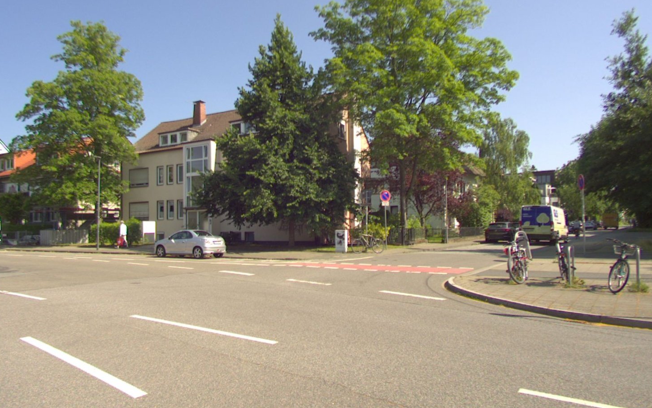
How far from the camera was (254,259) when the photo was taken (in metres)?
21.3

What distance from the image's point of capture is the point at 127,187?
35.2m

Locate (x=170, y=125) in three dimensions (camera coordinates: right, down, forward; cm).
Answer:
(-1513, -744, 4231)

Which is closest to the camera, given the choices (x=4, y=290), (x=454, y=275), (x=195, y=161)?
(x=4, y=290)

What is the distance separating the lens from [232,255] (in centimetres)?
2345

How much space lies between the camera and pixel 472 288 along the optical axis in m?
10.1

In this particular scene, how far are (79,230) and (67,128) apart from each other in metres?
15.2

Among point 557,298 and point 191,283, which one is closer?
point 557,298

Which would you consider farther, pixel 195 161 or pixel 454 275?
pixel 195 161

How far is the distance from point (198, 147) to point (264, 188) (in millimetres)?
12066

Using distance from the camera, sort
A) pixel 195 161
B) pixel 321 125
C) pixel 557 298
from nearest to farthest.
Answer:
pixel 557 298 < pixel 321 125 < pixel 195 161

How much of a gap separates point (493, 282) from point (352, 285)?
11.1 feet

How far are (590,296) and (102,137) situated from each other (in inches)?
1237

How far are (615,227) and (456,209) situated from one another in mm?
61757

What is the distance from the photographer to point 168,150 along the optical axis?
118 ft

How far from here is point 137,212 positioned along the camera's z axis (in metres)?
37.1

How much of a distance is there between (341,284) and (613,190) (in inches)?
663

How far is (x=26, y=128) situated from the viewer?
35181 mm

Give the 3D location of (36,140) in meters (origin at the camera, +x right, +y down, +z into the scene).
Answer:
(-21.09, -4.53, 30.87)

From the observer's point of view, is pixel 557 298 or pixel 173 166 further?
pixel 173 166

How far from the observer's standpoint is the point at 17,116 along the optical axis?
31952 millimetres

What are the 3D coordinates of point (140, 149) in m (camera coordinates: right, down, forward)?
(-16.52, -4.73, 38.55)

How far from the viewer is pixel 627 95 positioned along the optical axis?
74.9ft
